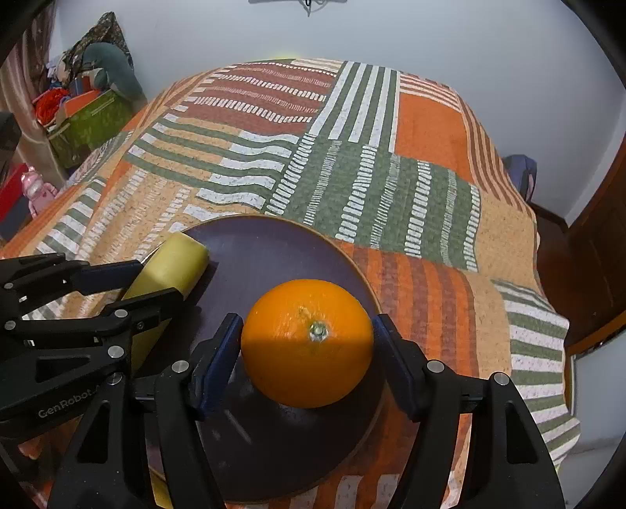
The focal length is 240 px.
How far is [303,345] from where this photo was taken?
9.3 cm

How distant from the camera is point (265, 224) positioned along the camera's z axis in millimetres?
172

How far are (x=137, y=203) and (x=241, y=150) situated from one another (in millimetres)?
128

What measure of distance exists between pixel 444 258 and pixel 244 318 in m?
0.188

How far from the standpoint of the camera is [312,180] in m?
0.232

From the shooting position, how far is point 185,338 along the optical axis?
13.5cm

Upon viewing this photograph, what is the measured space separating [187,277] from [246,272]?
0.040m

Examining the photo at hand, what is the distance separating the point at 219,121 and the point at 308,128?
11.2cm

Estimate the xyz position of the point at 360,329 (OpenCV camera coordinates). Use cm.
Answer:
(2.4, 3.0, 10.0)

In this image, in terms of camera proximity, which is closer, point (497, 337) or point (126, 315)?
point (126, 315)

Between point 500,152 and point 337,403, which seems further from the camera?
point 500,152

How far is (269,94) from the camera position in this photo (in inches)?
11.10

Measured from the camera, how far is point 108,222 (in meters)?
0.175

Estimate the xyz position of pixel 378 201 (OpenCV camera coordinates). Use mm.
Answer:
(68, -55, 218)

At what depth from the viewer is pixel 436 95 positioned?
1.003 ft

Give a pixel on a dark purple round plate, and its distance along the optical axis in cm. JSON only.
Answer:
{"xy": [274, 250], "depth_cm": 16.2}

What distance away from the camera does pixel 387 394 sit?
114 mm

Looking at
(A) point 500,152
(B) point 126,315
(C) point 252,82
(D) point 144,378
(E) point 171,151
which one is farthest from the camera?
(A) point 500,152

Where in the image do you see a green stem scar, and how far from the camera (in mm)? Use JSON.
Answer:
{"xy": [318, 331], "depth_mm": 95}
